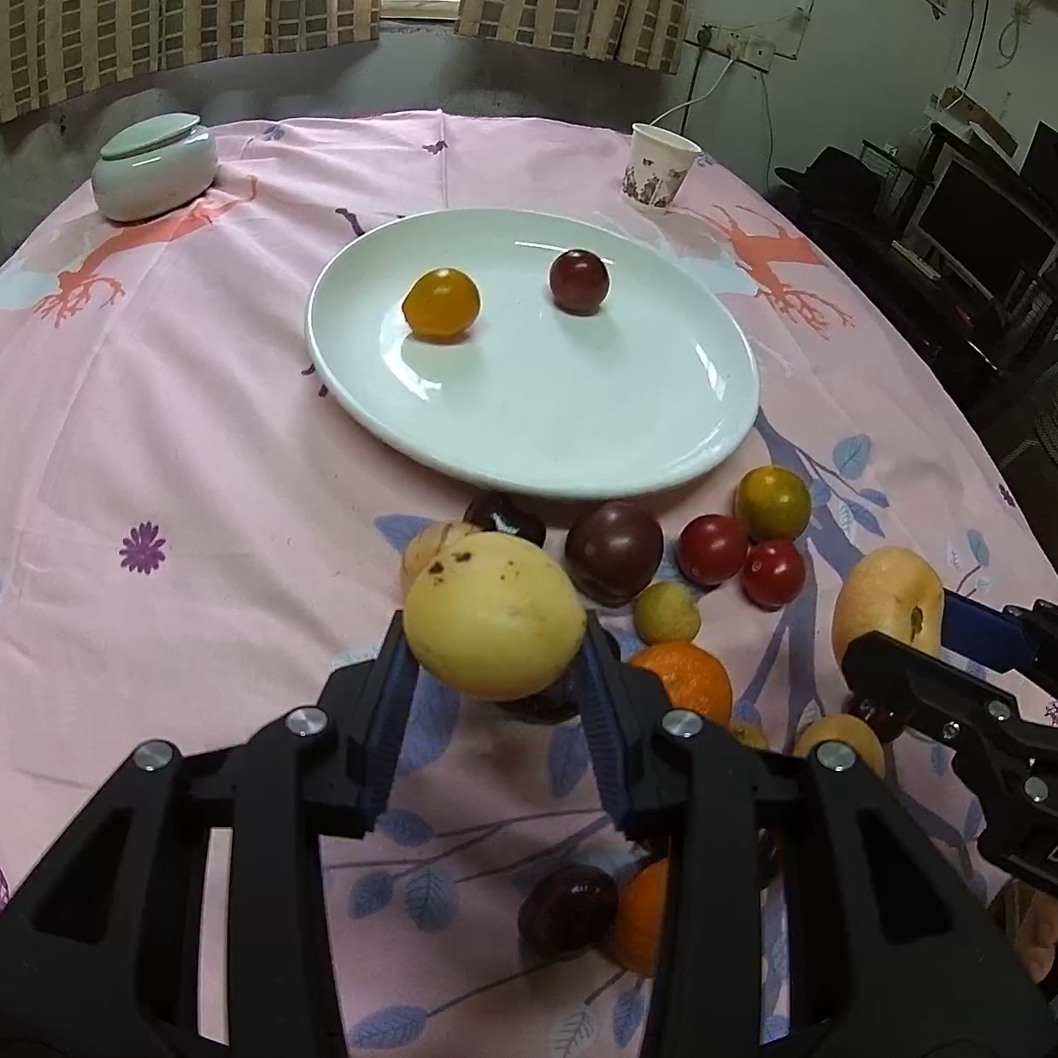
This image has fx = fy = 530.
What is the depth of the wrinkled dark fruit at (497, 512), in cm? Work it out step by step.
True span: about 3.2 cm
Endpoints: (470, 504), (546, 527)
Span in the image = sqrt((546 - 470)^2 + (527 - 504)^2) = 79 px
Depth = focal length * true span / span in the image = 530 * 3.2 / 79 = 21.5 cm
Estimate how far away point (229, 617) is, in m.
0.185
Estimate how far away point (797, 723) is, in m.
0.183
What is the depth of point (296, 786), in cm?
6.2
